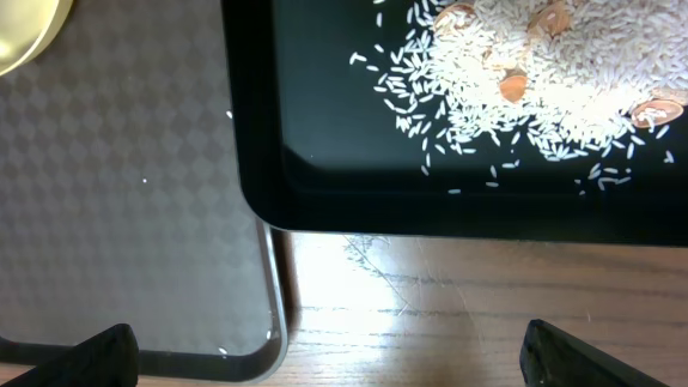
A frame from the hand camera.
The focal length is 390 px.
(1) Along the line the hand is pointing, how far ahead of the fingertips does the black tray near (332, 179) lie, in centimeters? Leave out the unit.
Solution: 14.0
